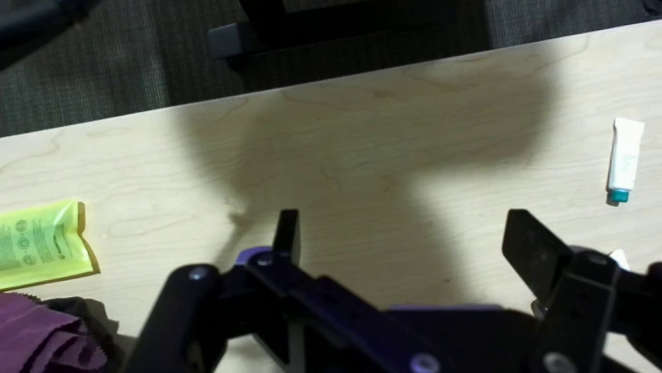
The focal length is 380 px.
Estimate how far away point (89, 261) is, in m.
0.31
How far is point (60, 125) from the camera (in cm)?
107.3
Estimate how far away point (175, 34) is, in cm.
106.9
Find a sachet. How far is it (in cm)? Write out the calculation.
Position in the image: (42, 243)
Edge pixels: (35, 206), (49, 282)
Span in the image = sqrt((49 - 35)^2 + (282 - 206)^2) = 77 px
Real span ≈ 6.4 cm
Distance from the camera = focal length * real span / span in the image = 380 * 6.4 / 77 = 31.6 cm
